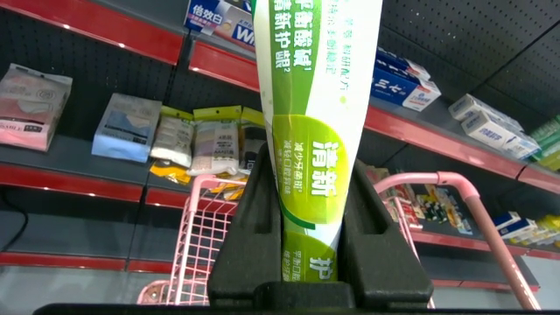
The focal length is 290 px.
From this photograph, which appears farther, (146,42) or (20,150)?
(20,150)

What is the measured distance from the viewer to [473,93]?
95.0 cm

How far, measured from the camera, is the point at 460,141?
63.5cm

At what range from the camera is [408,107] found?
605 millimetres

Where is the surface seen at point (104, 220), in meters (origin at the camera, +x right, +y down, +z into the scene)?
(-0.570, 0.201, 0.971)

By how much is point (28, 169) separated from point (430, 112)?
87.6cm

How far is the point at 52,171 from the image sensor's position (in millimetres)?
621

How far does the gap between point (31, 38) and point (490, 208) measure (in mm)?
1816

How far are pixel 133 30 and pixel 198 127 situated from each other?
1.496 ft

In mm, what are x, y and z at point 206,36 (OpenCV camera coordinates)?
(-97, -175, 409)

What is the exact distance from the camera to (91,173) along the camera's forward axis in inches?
25.51

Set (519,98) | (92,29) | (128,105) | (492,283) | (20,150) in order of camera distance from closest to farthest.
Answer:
(92,29) < (20,150) < (128,105) < (519,98) < (492,283)

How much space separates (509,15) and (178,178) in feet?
3.14

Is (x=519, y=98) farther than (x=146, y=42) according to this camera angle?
Yes

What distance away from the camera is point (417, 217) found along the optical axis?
1100 mm

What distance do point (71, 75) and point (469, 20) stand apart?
105.9 centimetres

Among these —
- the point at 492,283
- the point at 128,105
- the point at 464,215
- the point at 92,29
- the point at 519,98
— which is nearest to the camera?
the point at 92,29

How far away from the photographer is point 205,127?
2.658 feet

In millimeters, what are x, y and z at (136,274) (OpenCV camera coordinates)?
(-482, 399, 1013)

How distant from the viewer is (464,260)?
1.70 m

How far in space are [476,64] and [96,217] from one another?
50.89 inches

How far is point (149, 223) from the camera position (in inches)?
40.31

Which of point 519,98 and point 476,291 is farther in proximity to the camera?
point 476,291
